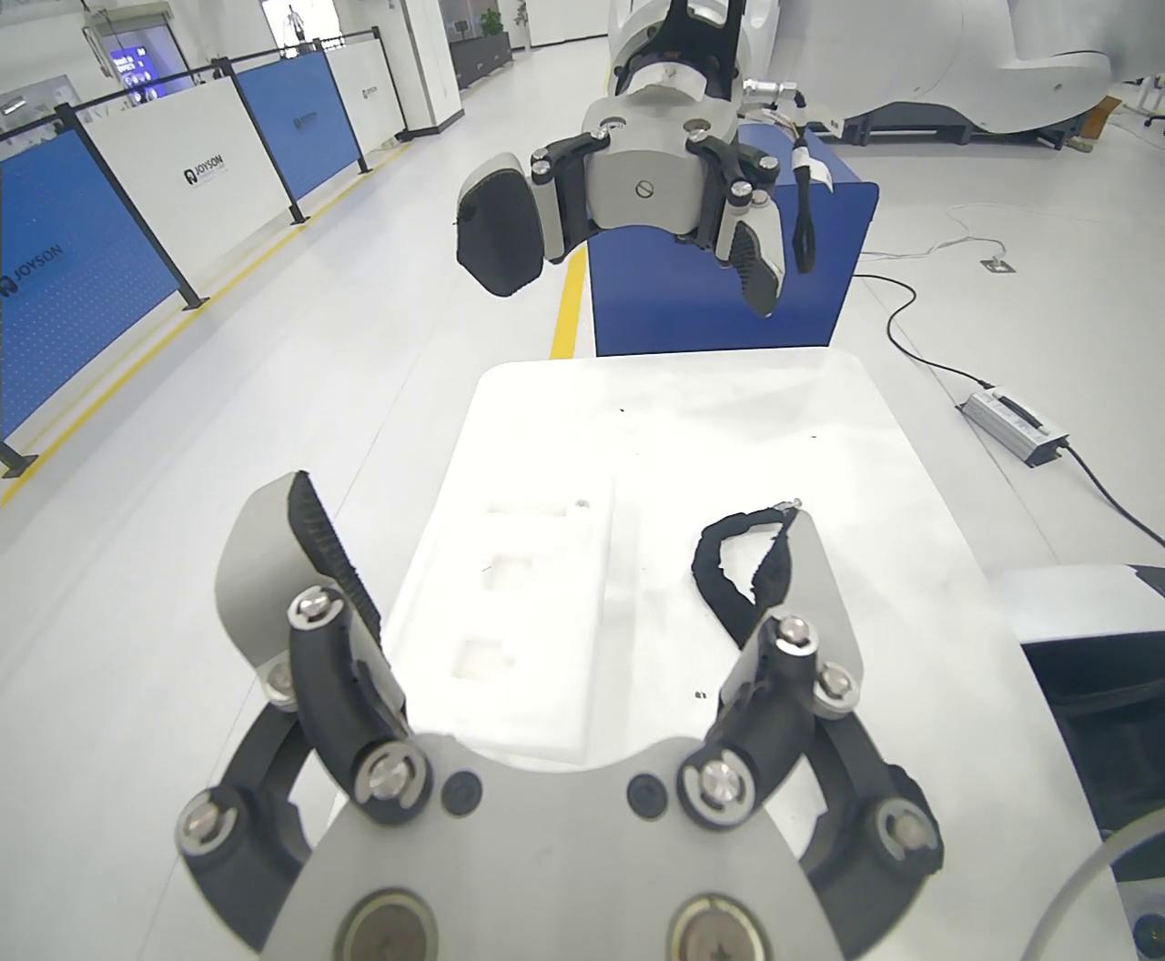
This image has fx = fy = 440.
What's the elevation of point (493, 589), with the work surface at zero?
Its height is 25 millimeters.
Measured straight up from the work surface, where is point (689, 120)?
It's 373 millimeters up.
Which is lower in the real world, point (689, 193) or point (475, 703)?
Point (475, 703) is lower.
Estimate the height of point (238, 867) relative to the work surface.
It's 338 millimeters up.
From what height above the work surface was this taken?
The camera is at 411 millimeters.
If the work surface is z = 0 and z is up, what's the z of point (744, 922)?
Its height is 343 millimeters.
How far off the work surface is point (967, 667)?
It's 0 millimeters up.
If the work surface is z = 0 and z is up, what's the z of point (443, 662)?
It's 29 millimeters up.
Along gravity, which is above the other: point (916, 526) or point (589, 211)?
It's point (589, 211).
